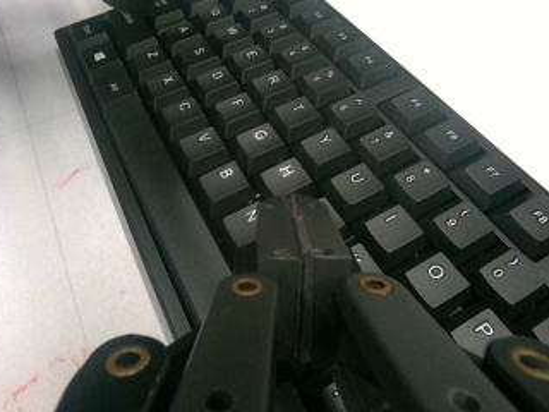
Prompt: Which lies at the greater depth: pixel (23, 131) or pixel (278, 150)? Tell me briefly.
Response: Farther: pixel (23, 131)

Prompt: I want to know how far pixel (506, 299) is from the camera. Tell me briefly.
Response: Looks like 10.5 cm.

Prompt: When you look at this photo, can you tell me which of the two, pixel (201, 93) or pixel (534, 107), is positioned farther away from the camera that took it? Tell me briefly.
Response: Pixel (534, 107) is further.

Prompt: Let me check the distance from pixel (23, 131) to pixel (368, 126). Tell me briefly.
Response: About 15.2 cm, straight-line.

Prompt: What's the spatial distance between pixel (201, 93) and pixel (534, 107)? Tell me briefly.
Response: About 15.0 cm, straight-line.

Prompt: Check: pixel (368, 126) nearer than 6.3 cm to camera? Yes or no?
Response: no

